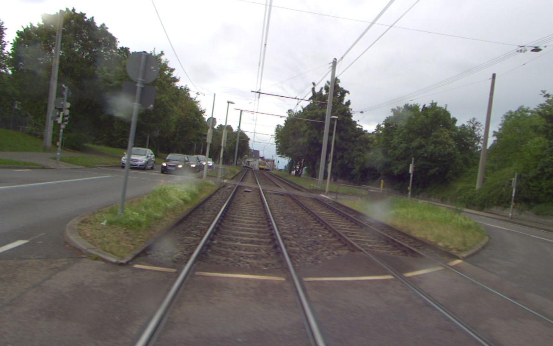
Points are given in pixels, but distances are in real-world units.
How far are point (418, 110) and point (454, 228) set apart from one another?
3729cm

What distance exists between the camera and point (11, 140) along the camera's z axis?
32275 millimetres

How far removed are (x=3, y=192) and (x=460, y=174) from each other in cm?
4078

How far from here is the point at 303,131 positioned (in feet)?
143

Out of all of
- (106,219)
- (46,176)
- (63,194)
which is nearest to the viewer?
(106,219)

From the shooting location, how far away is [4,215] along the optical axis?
7568mm

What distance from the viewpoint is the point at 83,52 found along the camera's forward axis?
3900 cm

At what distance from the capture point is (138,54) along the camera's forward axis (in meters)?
7.77

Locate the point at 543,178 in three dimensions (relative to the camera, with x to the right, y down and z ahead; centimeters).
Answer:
(1935, 36, 2666)

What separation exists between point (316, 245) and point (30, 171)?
15.9m

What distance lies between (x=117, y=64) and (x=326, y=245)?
1518 inches

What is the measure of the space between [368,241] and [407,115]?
4569 centimetres

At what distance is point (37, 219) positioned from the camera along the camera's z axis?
24.5 ft

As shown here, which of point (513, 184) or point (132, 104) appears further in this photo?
point (513, 184)

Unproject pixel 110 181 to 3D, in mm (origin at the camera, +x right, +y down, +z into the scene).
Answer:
(-7388, 373, 17980)

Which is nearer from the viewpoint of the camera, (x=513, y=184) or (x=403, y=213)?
(x=403, y=213)

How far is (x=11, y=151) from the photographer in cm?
2570

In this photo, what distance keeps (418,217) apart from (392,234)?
2.77 m

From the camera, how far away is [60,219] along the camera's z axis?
776 centimetres

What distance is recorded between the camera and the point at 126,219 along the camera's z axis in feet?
23.9

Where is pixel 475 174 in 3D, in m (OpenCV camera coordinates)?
(20.96, 0.17, 39.42)

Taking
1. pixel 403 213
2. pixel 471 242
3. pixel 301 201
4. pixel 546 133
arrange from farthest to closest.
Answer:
pixel 546 133 → pixel 301 201 → pixel 403 213 → pixel 471 242

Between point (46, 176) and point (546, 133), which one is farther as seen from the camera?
point (546, 133)
